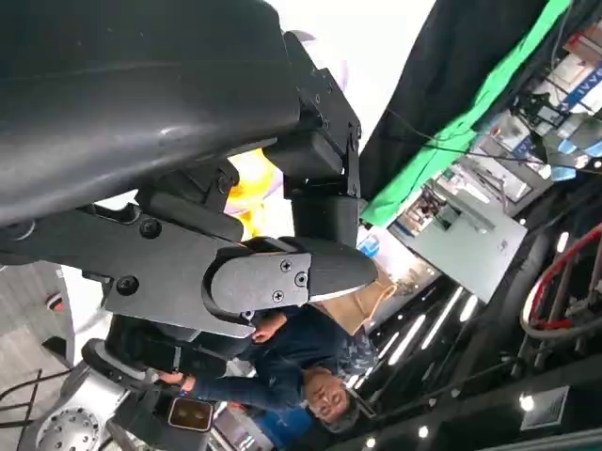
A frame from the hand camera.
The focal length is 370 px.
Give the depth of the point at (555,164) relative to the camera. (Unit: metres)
Around 1.283 metres.
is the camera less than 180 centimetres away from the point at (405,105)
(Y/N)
Y
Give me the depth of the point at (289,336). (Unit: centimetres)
Roughly 159.4 centimetres from the viewpoint.
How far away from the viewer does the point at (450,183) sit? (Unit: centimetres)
About 162.0 centimetres.
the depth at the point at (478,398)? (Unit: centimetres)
Maybe 284.1 centimetres.
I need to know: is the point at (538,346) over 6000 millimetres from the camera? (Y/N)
N
